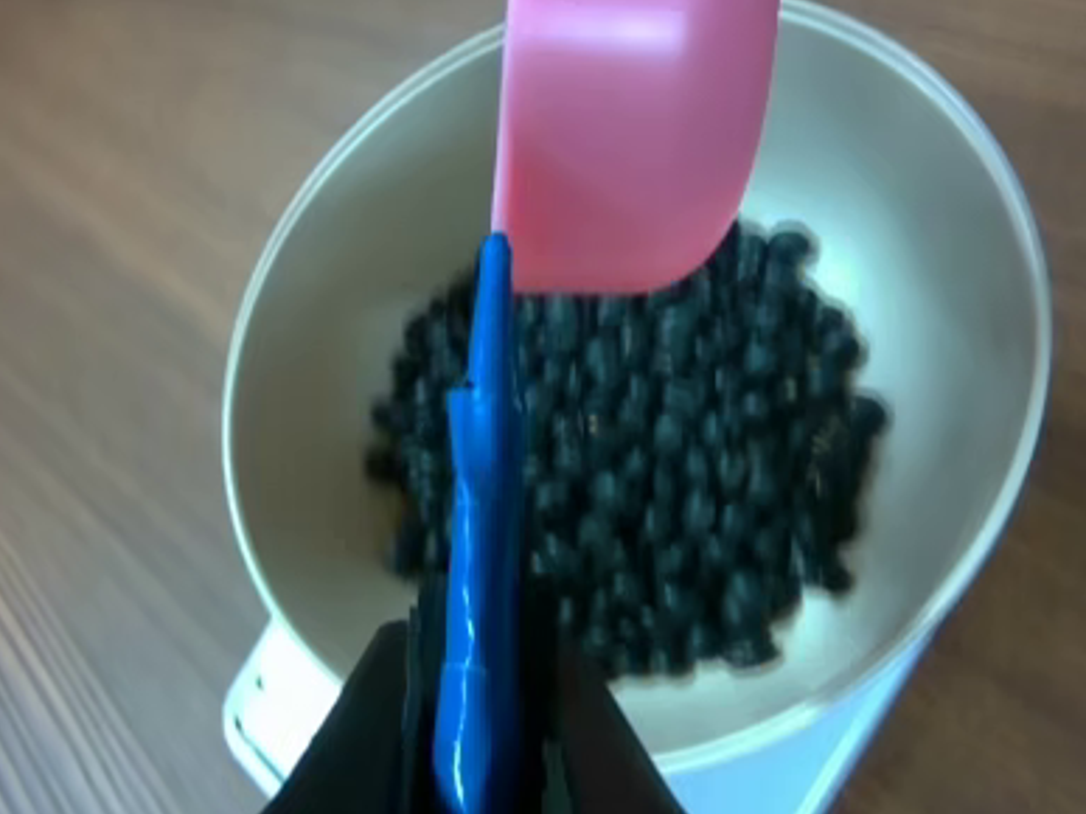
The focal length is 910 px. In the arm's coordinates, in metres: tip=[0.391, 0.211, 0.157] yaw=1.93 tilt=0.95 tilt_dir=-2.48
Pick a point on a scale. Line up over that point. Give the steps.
Scale: at (756, 798)
Going straight down, the gripper lands at: (678, 725)
Gap right in the image ≈ 0.007 m
Gap up in the image ≈ -0.013 m
Image right, in the arm's axes = (cos(yaw), sin(yaw)) = (cos(1.93), sin(1.93)) = (-0.352, 0.936)
Image up, in the arm's axes = (-sin(yaw), cos(yaw)) = (-0.936, -0.352)
Move = gap right × image right + gap up × image up = 0.007 × (-0.352, 0.936) + (-0.013) × (-0.936, -0.352) = (0.010, 0.011) m
Goal = tip + move = (0.391, 0.211) + (0.010, 0.011) = (0.401, 0.222) m
Distance to move = √(0.010² + 0.011²) = 0.015 m
Lined up to begin with (within 0.02 m)? 0.015 < 0.02, so yes
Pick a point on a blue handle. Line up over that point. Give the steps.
Blue handle: at (475, 705)
Going straight down, the gripper lands at: (678, 725)
Gap right in the image ≈ 0.010 m, after correcting for the viewing angle (in raw pixels, the point is left of the landing spot)
Gap up in the image ≈ -0.006 m, after correcting for the viewing angle (in raw pixels, the point is above the landing spot)
Image right, in the arm's axes = (cos(yaw), sin(yaw)) = (cos(1.93), sin(1.93)) = (-0.352, 0.936)
Image up, in the arm's axes = (-sin(yaw), cos(yaw)) = (-0.936, -0.352)
Move = gap right × image right + gap up × image up = 0.010 × (-0.352, 0.936) + (-0.006) × (-0.936, -0.352) = (0.002, 0.011) m
Goal = tip + move = (0.391, 0.211) + (0.002, 0.011) = (0.393, 0.222) m
Distance to move = √(0.002² + 0.011²) = 0.011 m
Lined up to begin with (within 0.02 m)? 0.011 < 0.02, so yes
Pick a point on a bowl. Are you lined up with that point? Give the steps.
Bowl: at (879, 169)
Going straight down, the gripper lands at: (678, 725)
Gap right in the image ≈ 0.055 m
Gap up in the image ≈ 0.107 m
Image right, in the arm's axes = (cos(yaw), sin(yaw)) = (cos(1.93), sin(1.93)) = (-0.352, 0.936)
Image up, in the arm's axes = (-sin(yaw), cos(yaw)) = (-0.936, -0.352)
Move = gap right × image right + gap up × image up = 0.055 × (-0.352, 0.936) + 0.107 × (-0.936, -0.352) = (-0.120, 0.014) m
Goal = tip + move = (0.391, 0.211) + (-0.120, 0.014) = (0.271, 0.225) m
Distance to move = √((-0.120)² + 0.014²) = 0.121 m
Lined up (within 0.02 m)? 0.121 ≥ 0.02, so no
